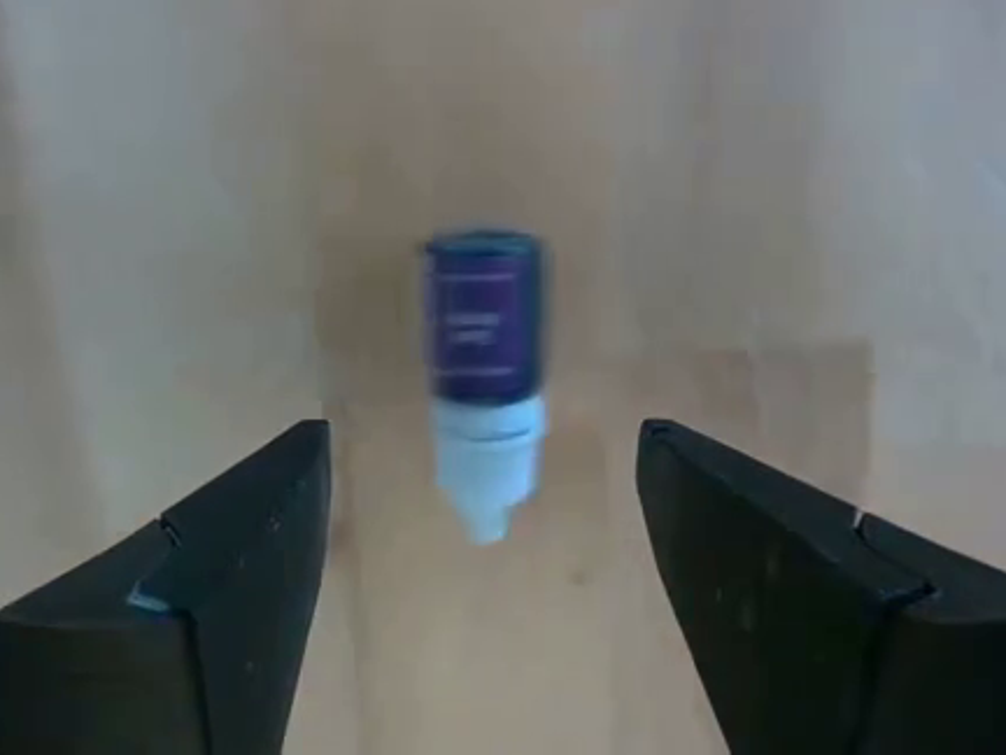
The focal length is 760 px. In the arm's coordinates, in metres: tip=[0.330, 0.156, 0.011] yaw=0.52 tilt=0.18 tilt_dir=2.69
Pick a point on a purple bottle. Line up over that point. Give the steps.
Purple bottle: pixel (485, 360)
Going straight down, the gripper lands at: (502, 456)
Gap right in the picture ≈ -0.003 m
Gap up in the picture ≈ 0.015 m
Picture right, in the arm's axes = (cos(yaw), sin(yaw)) = (cos(0.52), sin(0.52)) = (0.868, 0.497)
Picture up, in the arm's axes = (-sin(yaw), cos(yaw)) = (-0.497, 0.868)
Move = gap right * picture right + gap up * picture up = -0.003 * (0.868, 0.497) + 0.015 * (-0.497, 0.868) = (-0.010, 0.012) m
New position = tip + move = (0.330, 0.156) + (-0.010, 0.012) = (0.320, 0.168) m
Length of the move = sqrt((-0.010)^2 + 0.012^2) = 0.016 m
Lined up to begin with (within 0.02 m)? 0.016 < 0.02, so yes
